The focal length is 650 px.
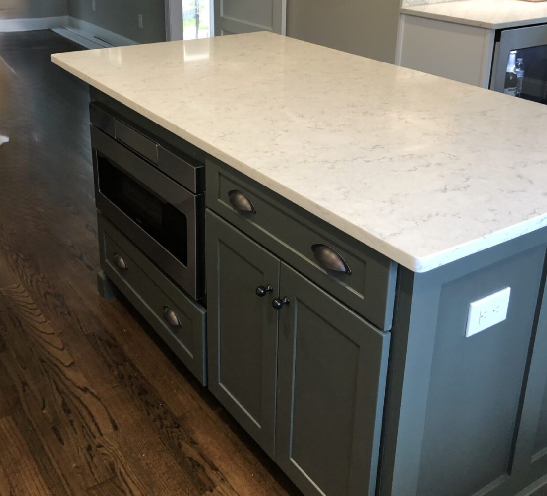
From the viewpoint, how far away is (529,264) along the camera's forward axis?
1360 mm

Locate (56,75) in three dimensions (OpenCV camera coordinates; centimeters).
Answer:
(-211, -168, 635)

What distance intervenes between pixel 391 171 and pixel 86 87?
5.09 meters

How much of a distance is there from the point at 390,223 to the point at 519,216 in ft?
0.79

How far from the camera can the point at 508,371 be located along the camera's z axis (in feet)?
4.79

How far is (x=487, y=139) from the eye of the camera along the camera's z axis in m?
1.60

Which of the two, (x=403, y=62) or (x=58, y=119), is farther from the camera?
(x=58, y=119)

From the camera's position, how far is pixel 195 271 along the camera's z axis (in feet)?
6.10

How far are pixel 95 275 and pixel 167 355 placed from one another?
726 mm

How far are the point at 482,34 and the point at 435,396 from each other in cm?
218

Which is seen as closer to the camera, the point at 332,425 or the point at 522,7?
the point at 332,425

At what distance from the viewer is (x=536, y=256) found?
53.7 inches

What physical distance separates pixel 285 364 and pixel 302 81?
970 mm

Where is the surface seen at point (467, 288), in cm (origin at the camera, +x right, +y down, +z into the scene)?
(38, 8, 127)

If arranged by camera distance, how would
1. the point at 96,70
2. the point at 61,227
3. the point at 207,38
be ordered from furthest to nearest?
the point at 61,227 → the point at 207,38 → the point at 96,70

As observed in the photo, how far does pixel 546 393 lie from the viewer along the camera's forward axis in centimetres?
160

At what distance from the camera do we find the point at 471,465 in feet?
4.99

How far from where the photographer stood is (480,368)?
4.56 ft

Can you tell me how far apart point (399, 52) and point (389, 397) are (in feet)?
8.60

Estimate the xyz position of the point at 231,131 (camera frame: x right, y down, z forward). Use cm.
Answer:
(-11, -29, 164)

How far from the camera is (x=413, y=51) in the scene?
341 centimetres

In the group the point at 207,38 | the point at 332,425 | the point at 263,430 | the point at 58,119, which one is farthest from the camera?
the point at 58,119

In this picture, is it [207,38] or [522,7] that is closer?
[207,38]
